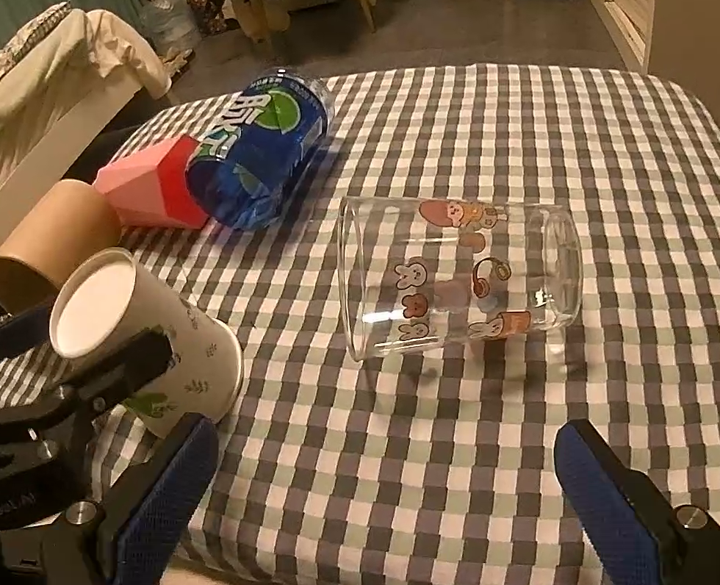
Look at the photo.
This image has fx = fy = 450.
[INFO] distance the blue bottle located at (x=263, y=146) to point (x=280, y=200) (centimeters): 3
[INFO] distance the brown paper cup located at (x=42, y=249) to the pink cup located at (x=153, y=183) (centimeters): 9
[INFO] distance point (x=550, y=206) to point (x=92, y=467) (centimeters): 27
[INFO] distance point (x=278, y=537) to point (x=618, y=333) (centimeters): 18
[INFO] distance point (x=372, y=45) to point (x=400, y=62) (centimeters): 24
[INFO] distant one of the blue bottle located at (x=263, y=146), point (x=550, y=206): blue bottle located at (x=263, y=146)
